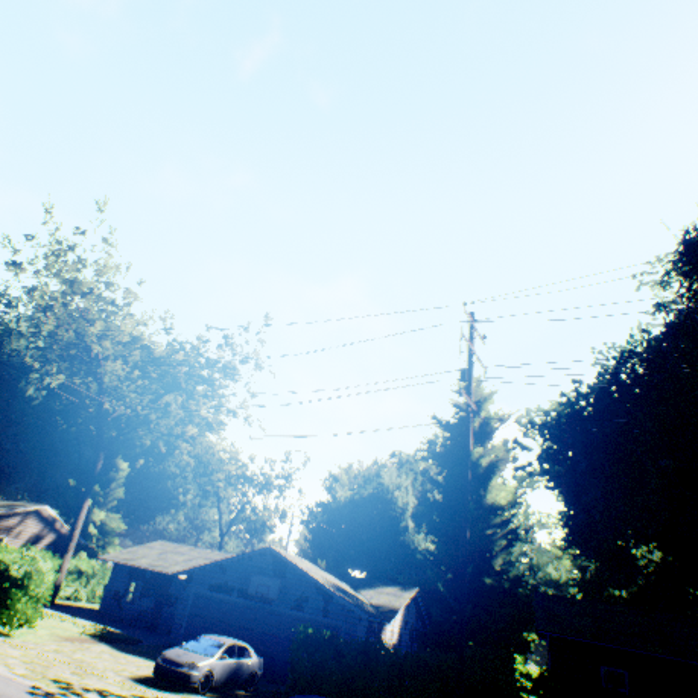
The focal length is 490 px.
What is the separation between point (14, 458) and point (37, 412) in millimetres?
11997

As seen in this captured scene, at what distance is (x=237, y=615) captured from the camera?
2498 centimetres

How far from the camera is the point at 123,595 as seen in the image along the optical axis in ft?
107

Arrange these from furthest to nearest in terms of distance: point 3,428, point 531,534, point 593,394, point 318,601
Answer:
point 531,534
point 3,428
point 593,394
point 318,601

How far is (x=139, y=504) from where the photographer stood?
230 feet

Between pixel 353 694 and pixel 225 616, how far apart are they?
42.7ft

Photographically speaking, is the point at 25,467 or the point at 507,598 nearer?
the point at 507,598

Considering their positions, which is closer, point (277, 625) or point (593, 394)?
point (277, 625)

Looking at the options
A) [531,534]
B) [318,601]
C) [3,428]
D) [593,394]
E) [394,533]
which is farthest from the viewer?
[531,534]

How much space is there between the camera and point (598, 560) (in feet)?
118

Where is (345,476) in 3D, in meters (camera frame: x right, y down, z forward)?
(-0.86, 18.82, 71.41)

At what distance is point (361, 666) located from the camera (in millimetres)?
13788

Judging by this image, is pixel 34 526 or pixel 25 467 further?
pixel 25 467

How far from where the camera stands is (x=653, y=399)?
3131 centimetres

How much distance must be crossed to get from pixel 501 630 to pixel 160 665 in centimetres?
2913

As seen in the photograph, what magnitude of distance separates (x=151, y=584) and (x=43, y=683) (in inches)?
847

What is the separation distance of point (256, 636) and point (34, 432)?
47.8m

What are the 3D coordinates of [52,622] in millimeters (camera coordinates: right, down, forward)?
(-15605, 14422, 24088)

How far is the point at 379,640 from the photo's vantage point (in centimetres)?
1415

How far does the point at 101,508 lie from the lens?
60423 mm

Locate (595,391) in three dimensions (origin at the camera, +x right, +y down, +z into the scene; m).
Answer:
(15.88, 2.88, 33.84)

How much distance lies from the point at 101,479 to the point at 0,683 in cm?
5354

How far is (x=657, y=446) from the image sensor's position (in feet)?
104
